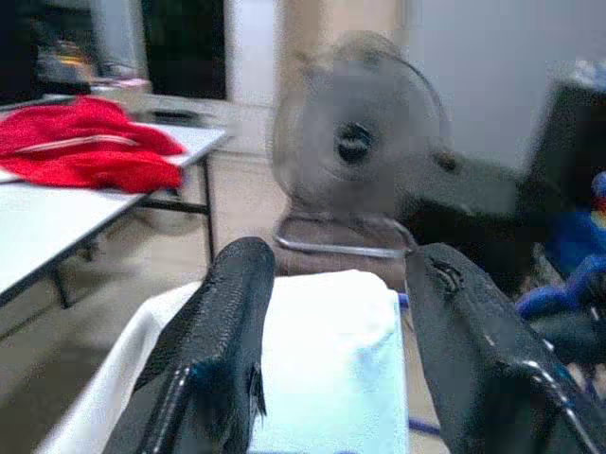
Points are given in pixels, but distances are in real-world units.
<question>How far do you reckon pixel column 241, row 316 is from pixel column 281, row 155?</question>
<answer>44.5 inches</answer>
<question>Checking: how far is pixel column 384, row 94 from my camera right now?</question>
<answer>37.2 inches</answer>
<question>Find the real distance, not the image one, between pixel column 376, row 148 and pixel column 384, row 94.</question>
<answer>5.4 inches</answer>
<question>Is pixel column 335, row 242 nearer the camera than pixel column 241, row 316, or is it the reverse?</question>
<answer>pixel column 241, row 316</answer>
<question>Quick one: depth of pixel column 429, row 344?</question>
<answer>3.0 inches</answer>
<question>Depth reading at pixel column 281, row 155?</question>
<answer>46.0 inches</answer>
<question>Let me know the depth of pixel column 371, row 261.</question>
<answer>41.7 inches</answer>
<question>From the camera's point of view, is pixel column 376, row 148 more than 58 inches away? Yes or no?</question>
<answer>no</answer>
